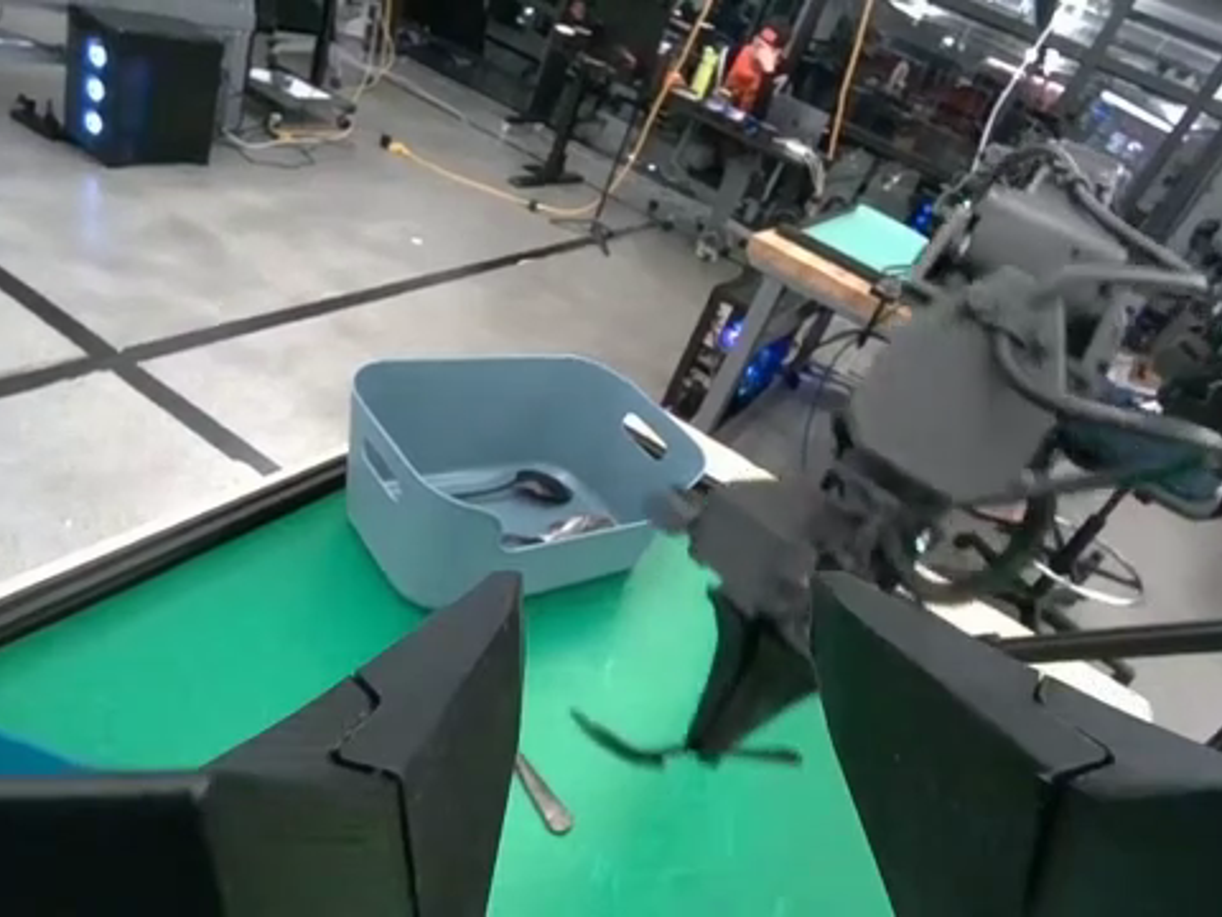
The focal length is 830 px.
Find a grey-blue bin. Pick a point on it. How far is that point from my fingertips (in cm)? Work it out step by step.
Where the fingertips would meet: at (670, 610), depth ≈ 11.0 cm
Grey-blue bin: at (459, 421), depth ≈ 71.1 cm
Ahead = object depth - fingertip depth = 71.1 - 11.0 = 60.1 cm
Right of the fingertips ≈ -12.6 cm
Down from the fingertips ≈ -5.8 cm
Total distance = √(ahead² + right² + down²) = √(60.1² + (-12.6)² + (-5.8)²) = 61.7 cm
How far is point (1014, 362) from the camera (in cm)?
26.7
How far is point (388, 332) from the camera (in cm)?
263.5
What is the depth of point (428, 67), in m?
5.468
